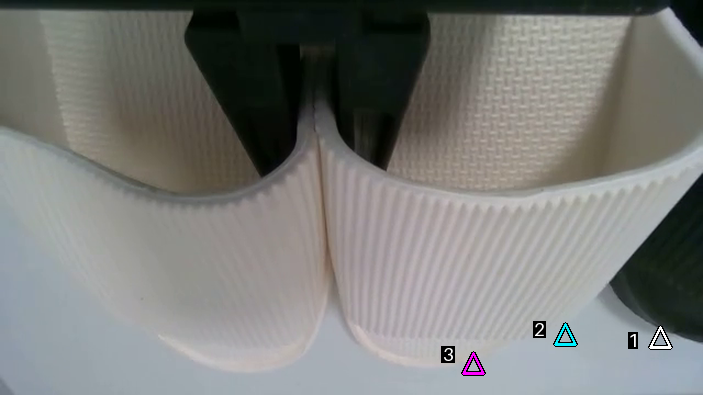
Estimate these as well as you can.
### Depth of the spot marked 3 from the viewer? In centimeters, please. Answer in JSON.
{"estimate_cm": 20.8}

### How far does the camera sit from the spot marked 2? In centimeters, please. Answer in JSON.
{"estimate_cm": 21.5}

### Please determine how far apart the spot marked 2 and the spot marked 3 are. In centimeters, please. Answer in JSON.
{"estimate_cm": 6.0}

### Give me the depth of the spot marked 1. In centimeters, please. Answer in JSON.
{"estimate_cm": 20.3}

